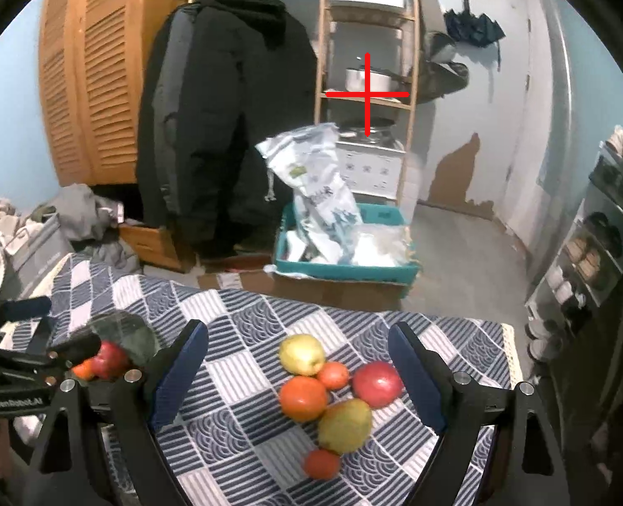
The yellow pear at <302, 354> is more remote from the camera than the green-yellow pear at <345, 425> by 70mm.
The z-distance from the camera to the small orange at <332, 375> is 328mm.
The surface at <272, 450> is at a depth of 267mm.
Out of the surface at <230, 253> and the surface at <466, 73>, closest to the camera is the surface at <466, 73>.
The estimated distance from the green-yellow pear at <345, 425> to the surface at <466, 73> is 901mm.
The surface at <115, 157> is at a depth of 676mm.
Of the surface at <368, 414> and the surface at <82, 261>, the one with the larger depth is the surface at <82, 261>.
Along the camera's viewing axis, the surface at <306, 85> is 681mm out.
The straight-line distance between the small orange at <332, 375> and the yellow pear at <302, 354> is 55mm.
